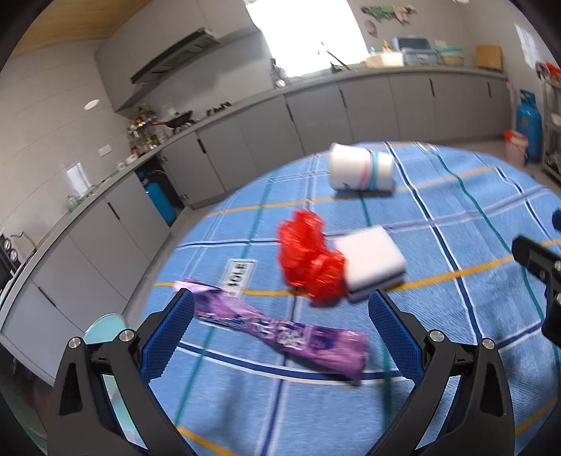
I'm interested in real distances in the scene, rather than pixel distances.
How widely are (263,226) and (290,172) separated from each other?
0.158 meters

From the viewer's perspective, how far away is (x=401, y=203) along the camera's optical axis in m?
0.247

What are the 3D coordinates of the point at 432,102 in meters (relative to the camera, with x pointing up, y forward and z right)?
(1.095, 1.266, 1.297)

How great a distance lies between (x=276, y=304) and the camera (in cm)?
19.8

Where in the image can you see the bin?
(102, 324)

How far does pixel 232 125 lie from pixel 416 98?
1564 millimetres

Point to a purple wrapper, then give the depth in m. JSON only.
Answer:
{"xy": [281, 333], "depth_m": 0.150}

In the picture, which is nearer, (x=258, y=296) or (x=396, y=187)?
(x=258, y=296)

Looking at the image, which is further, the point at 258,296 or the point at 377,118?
the point at 377,118

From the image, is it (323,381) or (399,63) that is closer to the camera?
(323,381)

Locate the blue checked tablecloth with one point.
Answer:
(409, 310)

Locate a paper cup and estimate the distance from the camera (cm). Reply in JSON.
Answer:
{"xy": [361, 170], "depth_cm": 26.5}

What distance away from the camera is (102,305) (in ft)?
3.091

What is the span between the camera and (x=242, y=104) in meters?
1.474

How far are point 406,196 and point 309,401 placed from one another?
10.32 inches

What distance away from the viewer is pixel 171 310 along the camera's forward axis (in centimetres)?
8.2

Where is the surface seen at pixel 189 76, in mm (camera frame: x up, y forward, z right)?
(1675, 1768, -998)

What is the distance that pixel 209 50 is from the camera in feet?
5.139

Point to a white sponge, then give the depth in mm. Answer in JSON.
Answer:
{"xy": [372, 261], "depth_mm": 166}

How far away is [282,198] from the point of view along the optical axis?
0.348 metres

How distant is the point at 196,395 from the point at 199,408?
0.013 m

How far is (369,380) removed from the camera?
11.3 cm
